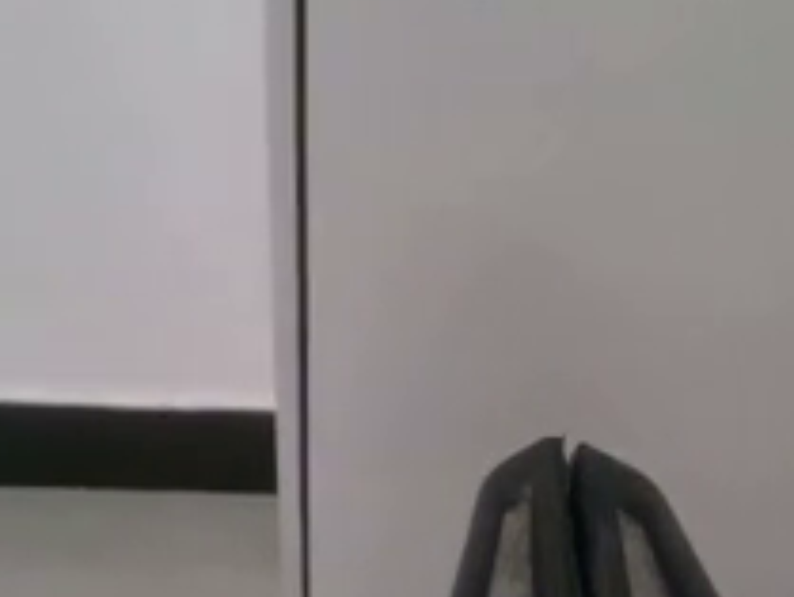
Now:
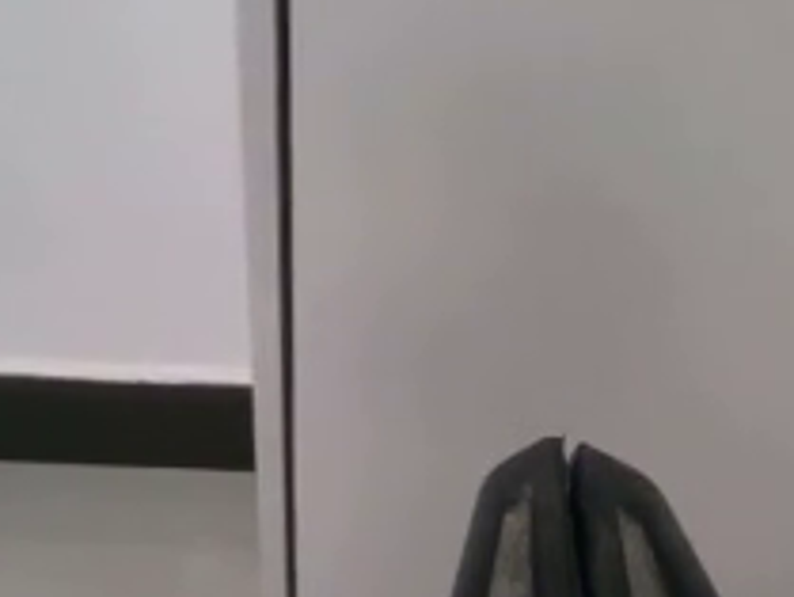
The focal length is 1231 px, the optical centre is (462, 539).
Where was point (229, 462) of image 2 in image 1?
[249, 484]
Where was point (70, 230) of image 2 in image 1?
[103, 269]
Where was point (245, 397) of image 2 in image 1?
[265, 419]
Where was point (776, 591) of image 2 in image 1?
[730, 537]
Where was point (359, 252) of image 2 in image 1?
[364, 225]
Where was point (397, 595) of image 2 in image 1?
[399, 544]
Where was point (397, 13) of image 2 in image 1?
[392, 23]
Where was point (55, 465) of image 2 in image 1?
[85, 488]
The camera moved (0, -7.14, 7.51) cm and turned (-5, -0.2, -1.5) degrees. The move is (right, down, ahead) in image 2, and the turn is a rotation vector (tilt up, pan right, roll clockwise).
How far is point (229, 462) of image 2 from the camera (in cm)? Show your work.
Match in image 1: (249, 484)
Lens distortion: small
Corrected for the turn = (249, 484) rotated by (5, 0.2, 1.5) degrees = (255, 370)
Shift in y = 370 − 462 = -92 px
Pixels from centre = 370 − 539 = -169 px
Depth = (focal length × move down − pixels from centre × move ahead) ÷ shift = (1231 × (-7.14) − (-169) × 7.51) ÷ (-92) = (-8789.34 − (-1269.19)) ÷ (-92) = -7520.15 ÷ (-92) = 81.7 cm
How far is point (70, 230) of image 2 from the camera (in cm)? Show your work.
Match in image 1: (103, 269)
Lens distortion: small
Corrected for the turn = (103, 269) rotated by (5, 0.2, 1.5) degrees = (108, 145)
Shift in y = 145 − 230 = -85 px
Pixels from centre = 145 − 539 = -394 px
Depth = (focal length × move down − pixels from centre × move ahead) ÷ shift = (1231 × (-7.14) − (-394) × 7.51) ÷ (-85) = (-8789.34 − (-2958.94)) ÷ (-85) = -5830.4 ÷ (-85) = 68.6 cm
